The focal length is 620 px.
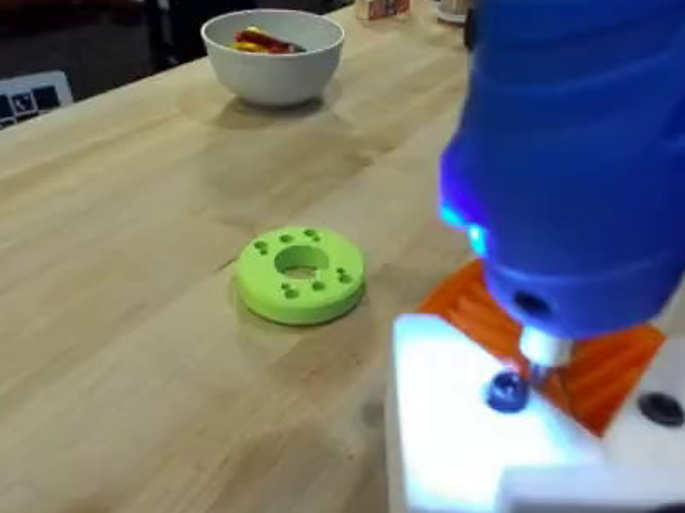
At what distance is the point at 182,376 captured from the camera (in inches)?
14.58

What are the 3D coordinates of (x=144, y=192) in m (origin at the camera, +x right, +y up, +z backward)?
(-0.167, 0.055, -0.530)

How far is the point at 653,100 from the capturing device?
0.10 metres

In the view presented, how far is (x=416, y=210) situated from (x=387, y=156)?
0.10m

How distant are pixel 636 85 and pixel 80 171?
53.6 centimetres

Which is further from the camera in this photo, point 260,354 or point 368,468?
point 260,354

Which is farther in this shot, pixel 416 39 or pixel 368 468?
pixel 416 39

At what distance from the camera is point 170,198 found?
522mm

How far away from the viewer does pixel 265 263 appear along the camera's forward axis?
423mm

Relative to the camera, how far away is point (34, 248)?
0.46m

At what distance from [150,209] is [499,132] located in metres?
0.44

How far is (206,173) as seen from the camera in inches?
21.90

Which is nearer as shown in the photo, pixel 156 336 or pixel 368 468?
pixel 368 468

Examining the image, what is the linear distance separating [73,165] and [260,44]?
23.0cm

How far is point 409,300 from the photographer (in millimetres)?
428

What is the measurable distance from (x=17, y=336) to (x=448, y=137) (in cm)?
42.7

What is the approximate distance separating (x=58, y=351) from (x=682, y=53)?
37.9 centimetres

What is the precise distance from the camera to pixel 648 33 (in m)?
0.09

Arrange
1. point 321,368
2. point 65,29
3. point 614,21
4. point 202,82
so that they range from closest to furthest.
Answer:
point 614,21
point 321,368
point 202,82
point 65,29

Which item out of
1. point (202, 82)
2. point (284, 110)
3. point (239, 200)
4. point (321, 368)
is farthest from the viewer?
point (202, 82)

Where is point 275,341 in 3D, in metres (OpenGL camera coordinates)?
(-0.042, -0.054, -0.395)

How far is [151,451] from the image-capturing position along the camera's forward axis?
0.33 m

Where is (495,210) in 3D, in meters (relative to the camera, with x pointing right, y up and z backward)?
(0.029, 0.009, -0.116)
